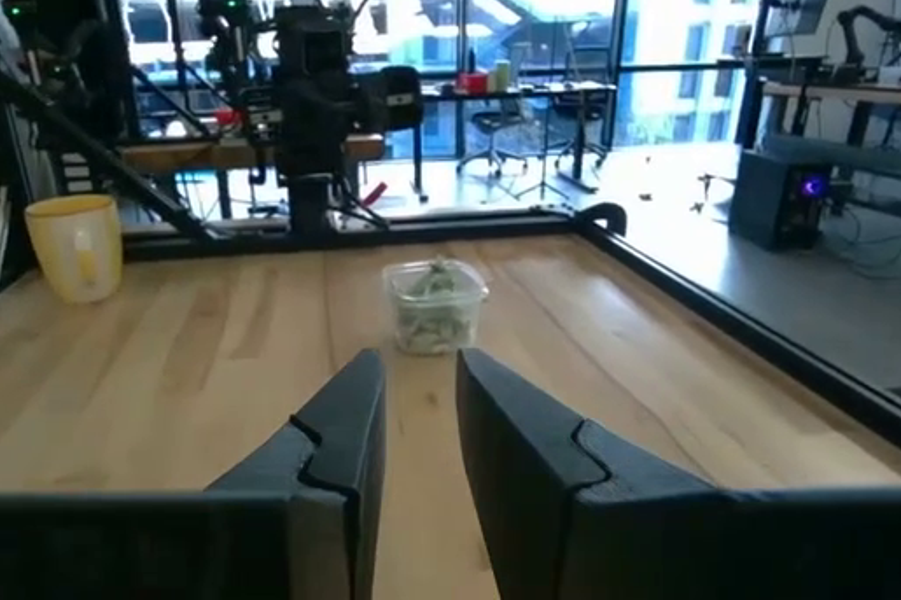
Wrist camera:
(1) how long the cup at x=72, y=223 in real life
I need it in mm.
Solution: 118 mm
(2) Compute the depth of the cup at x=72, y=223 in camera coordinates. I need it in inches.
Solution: 22.2 in
